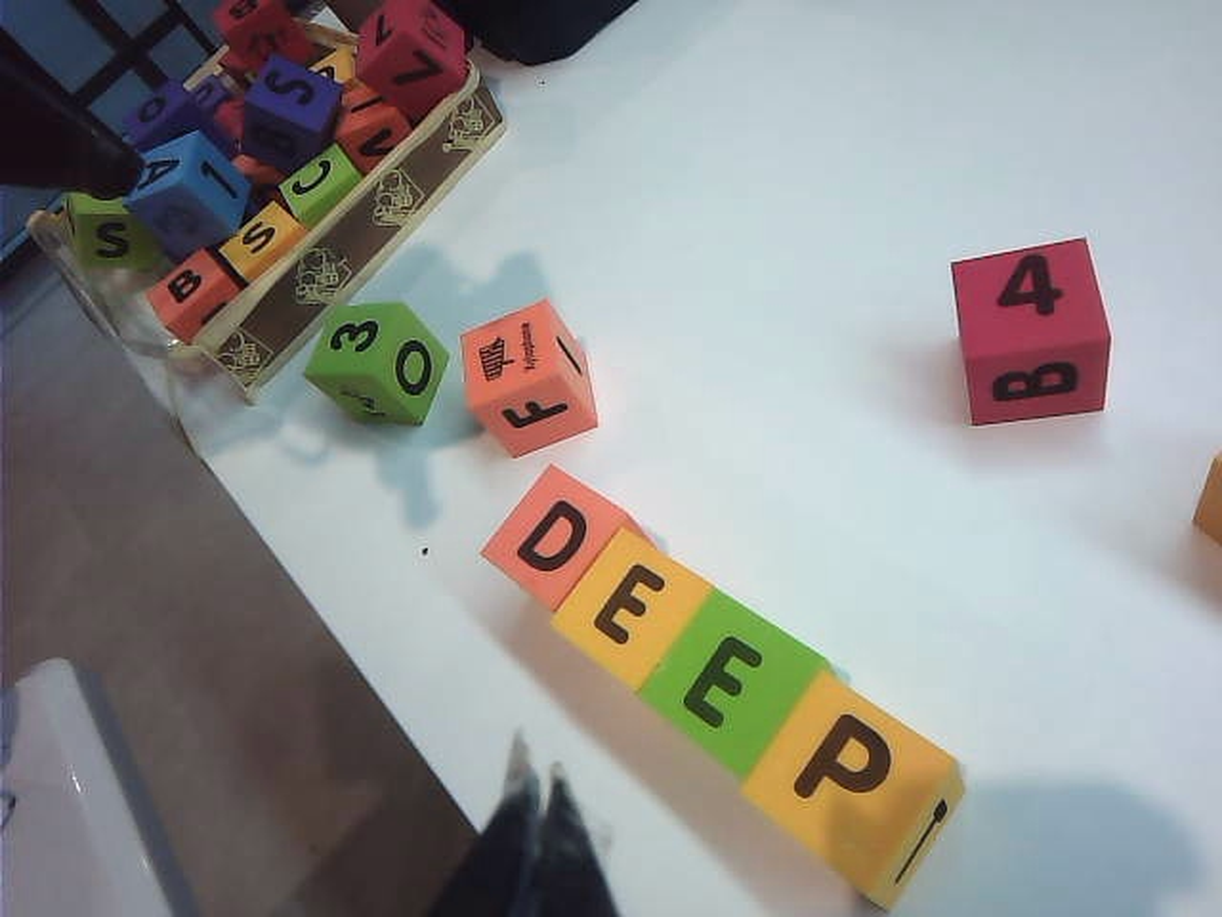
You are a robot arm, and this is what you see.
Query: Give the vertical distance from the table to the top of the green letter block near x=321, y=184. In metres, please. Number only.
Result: 0.053
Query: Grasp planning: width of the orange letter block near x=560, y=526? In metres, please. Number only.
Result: 0.050
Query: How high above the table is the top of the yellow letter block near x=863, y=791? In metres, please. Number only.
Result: 0.051
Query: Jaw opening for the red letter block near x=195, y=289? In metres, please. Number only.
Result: 0.052
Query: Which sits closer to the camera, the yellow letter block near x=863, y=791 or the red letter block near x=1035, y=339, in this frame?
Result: yellow letter block
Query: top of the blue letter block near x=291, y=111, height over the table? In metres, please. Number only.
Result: 0.094
